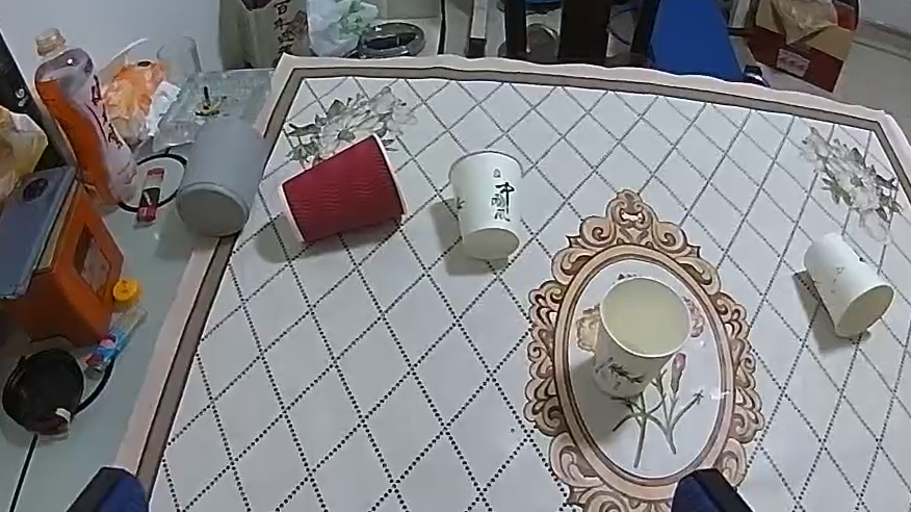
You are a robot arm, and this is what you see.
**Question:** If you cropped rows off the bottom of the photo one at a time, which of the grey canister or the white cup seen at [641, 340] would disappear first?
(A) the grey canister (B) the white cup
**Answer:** B

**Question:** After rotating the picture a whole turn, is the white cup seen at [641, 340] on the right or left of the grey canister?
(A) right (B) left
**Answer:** A

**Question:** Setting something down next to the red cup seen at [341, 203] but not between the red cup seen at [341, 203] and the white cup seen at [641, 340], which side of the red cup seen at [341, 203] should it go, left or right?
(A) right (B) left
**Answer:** B

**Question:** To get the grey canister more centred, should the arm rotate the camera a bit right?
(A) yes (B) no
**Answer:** B

